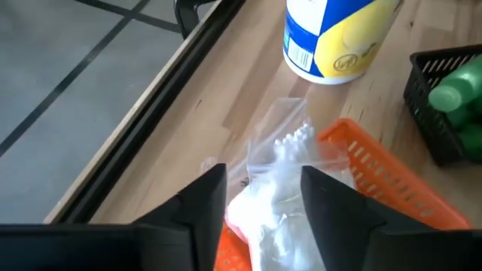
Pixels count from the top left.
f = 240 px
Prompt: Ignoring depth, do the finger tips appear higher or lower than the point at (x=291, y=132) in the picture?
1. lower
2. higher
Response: 1.

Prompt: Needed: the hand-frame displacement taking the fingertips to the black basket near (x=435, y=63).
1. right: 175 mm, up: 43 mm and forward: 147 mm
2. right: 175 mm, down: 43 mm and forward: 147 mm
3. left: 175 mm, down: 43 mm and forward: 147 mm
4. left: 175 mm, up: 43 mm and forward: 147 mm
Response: 1.

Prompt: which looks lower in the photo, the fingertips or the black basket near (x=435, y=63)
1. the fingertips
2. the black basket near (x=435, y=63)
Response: 1.

